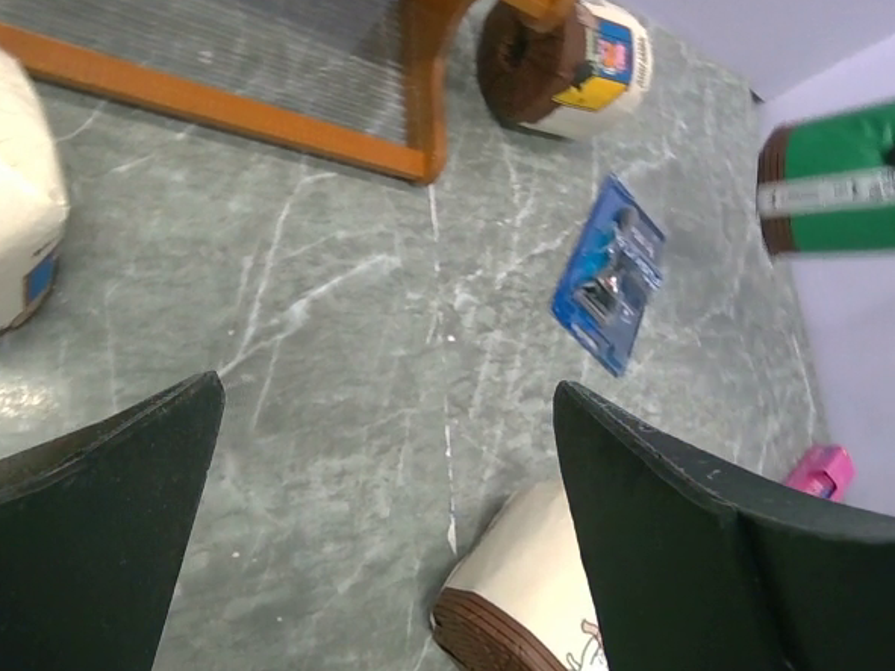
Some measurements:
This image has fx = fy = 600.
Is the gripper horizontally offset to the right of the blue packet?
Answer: no
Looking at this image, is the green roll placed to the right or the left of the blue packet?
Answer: right
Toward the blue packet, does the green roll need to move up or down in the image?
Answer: down
